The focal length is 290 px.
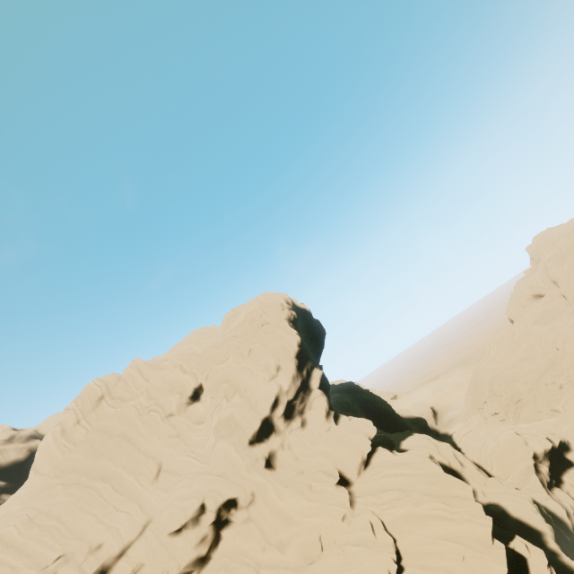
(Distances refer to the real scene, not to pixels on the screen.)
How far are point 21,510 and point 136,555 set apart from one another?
11934mm

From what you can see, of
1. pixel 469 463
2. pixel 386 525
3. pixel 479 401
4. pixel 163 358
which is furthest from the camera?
pixel 479 401

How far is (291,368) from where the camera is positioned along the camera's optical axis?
95.0 feet

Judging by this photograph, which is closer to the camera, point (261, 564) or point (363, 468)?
point (261, 564)

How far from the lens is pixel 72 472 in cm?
2755

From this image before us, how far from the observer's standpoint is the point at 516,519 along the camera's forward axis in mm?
25047

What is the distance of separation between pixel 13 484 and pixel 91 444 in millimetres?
67964

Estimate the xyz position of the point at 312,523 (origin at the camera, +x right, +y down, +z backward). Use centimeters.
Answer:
(187, 1733, -2105)

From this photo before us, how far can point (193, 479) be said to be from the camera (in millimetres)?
24812

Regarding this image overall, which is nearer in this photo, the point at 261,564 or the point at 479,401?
the point at 261,564

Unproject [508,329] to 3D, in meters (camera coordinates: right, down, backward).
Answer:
(52.30, 10.04, -67.62)

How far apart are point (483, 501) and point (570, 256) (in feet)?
219

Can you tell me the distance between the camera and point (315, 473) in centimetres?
2394

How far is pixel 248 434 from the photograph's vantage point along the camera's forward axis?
25484 mm

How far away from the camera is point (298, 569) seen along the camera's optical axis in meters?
19.8

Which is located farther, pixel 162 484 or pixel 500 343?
pixel 500 343

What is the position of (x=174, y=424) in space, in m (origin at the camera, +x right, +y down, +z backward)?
(-11.84, 14.48, -30.19)

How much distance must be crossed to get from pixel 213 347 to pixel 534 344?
67254mm

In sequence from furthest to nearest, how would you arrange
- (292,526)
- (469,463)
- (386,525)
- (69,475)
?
(469,463) > (69,475) > (292,526) > (386,525)

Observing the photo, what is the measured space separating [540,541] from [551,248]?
231 ft

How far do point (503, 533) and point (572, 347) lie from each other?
52.3 metres

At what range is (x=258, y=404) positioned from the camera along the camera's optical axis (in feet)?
88.5

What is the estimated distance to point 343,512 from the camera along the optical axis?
21141 millimetres
